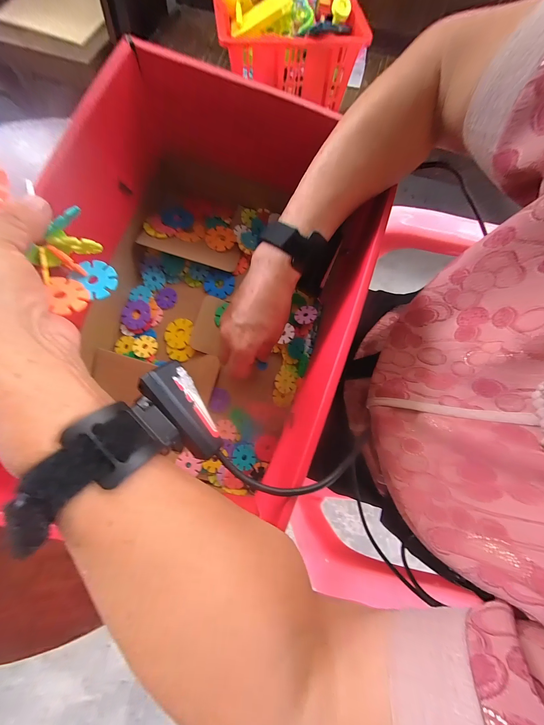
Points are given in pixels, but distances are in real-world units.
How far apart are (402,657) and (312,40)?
0.927 meters

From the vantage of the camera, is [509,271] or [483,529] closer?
[483,529]

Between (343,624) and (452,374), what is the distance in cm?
19.8

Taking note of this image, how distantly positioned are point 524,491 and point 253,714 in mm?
183

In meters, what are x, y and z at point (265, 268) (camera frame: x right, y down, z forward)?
(-0.006, -0.089, 0.240)

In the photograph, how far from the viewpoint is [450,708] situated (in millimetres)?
98

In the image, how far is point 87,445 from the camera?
114 mm

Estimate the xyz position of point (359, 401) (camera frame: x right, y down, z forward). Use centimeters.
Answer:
(12.9, 5.7, 37.7)

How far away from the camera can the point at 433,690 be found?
10.3 cm

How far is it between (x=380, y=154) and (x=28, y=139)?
625 mm

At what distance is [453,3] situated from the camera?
87.0 cm

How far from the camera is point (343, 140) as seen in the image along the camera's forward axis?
212 millimetres

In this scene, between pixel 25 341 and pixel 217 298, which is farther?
pixel 217 298

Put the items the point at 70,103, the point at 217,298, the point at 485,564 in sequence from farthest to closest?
1. the point at 70,103
2. the point at 217,298
3. the point at 485,564

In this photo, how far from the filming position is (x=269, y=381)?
1.163ft

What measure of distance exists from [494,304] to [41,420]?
0.299 m

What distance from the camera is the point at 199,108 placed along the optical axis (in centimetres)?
26.8

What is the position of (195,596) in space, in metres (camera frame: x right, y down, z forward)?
(-0.033, 0.099, 0.108)

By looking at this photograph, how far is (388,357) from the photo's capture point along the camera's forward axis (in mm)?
265

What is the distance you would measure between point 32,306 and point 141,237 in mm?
253

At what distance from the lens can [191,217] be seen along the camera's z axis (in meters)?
0.368

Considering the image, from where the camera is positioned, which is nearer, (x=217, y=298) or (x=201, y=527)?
(x=201, y=527)

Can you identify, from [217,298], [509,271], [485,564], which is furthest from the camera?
[217,298]
